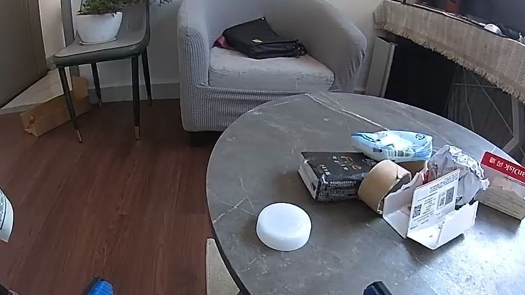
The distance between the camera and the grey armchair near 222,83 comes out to 108cm.
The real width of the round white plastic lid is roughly 4cm.
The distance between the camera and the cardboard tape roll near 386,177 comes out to 22cm.
